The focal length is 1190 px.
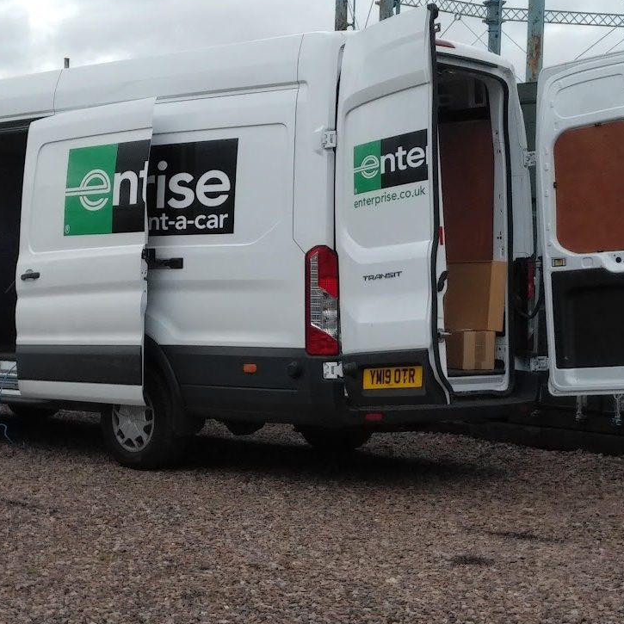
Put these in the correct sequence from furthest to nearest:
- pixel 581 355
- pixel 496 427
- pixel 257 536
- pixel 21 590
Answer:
pixel 496 427 > pixel 581 355 > pixel 257 536 > pixel 21 590

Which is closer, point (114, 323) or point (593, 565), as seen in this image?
point (593, 565)

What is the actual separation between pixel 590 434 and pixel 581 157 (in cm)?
223

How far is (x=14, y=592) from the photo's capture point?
4.57 metres

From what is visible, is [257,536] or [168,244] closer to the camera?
[257,536]

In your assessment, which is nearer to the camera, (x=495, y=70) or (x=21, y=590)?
(x=21, y=590)

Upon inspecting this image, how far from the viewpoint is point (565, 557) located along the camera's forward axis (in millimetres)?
5288

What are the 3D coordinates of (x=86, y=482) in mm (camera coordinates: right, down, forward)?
(-1350, 1020, 7085)

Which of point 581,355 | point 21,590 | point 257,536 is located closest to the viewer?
point 21,590

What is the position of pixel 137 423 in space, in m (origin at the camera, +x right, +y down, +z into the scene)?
(-1.11, 0.70, 7.51)

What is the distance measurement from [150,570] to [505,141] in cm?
366

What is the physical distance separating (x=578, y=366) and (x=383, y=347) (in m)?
1.34

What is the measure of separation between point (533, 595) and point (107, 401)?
3552 millimetres

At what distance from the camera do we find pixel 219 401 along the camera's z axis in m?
6.99

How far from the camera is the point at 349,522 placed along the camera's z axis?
5996mm

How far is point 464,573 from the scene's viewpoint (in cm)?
497

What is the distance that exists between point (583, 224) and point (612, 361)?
32.4 inches

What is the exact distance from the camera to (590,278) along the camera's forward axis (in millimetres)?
6912

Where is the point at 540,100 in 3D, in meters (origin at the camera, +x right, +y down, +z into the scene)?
(1.39, -1.28, 7.21)

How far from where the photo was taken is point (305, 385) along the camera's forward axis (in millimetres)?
6635

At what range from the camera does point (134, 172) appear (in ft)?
23.5

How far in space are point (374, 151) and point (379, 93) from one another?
0.32m

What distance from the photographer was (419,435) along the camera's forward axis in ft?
30.8
